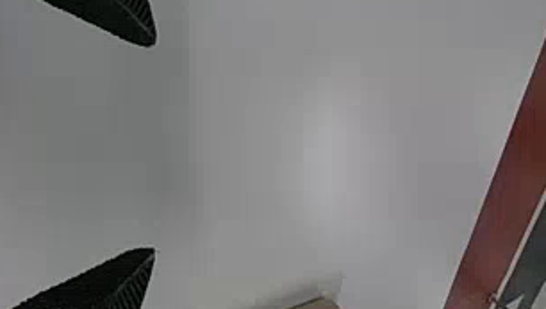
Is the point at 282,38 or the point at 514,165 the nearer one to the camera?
the point at 282,38

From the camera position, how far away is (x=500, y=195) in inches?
96.84

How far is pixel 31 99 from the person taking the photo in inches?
9.07

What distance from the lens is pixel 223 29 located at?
25.9 centimetres

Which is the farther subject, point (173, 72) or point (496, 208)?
point (496, 208)

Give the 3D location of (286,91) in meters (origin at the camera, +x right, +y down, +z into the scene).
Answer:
(0.011, -0.049, 0.304)

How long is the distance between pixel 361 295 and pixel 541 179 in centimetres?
283.3

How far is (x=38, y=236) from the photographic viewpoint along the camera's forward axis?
0.887 ft

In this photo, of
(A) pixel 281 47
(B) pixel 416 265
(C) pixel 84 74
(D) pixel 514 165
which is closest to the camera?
(C) pixel 84 74

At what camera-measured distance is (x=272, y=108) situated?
0.30 meters

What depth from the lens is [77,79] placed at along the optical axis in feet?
0.77

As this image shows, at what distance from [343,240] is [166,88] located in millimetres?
263

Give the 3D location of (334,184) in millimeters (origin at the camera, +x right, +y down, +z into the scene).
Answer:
(62, 30, 379)

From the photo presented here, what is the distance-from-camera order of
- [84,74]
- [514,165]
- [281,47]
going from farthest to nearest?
[514,165] > [281,47] > [84,74]

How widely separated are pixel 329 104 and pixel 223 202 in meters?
0.12

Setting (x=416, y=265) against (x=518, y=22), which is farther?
(x=416, y=265)

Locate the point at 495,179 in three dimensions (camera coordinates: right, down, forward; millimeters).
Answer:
(1413, 160, 2327)

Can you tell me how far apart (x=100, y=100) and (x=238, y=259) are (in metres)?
0.19

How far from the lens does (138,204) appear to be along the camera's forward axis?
0.29 metres

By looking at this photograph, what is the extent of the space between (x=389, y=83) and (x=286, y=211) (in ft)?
0.51

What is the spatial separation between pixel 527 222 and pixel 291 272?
3.19 m

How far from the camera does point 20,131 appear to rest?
9.29 inches

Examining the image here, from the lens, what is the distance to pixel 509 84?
0.44 m
